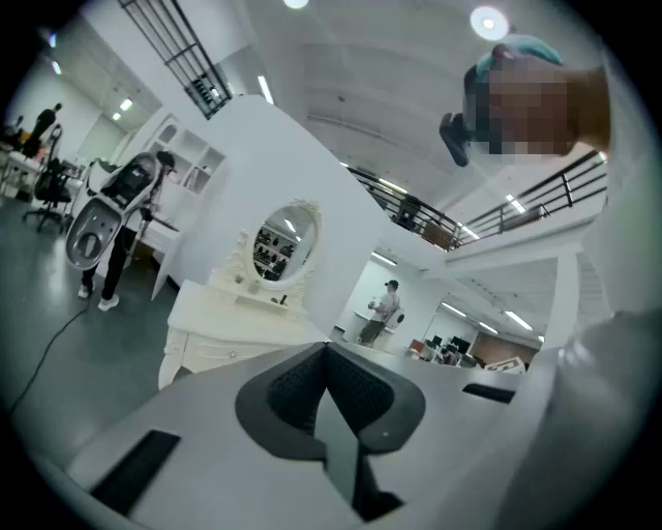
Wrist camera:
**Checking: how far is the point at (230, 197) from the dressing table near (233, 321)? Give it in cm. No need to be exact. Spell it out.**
one hundred fifty-eight centimetres

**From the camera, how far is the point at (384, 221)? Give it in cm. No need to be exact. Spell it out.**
one hundred sixty centimetres

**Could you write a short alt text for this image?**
Fisheye view past a dark gripper into a bright white room with a dressing table and several people.

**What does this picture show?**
A wide-angle view from a gripper shows a white indoor space with an ornate dressing table and oval mirror, people standing around, desks in the background and a railed upper level, with a person whose face is blurred close by on the right.

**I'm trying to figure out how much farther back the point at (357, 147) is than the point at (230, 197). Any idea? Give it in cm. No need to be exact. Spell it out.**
two hundred eighty-nine centimetres

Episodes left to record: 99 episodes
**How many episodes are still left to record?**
99 episodes

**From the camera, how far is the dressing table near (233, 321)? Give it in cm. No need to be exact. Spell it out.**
sixty-nine centimetres

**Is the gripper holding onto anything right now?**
No, nothing can be seen held in the dark gripper's jaws.

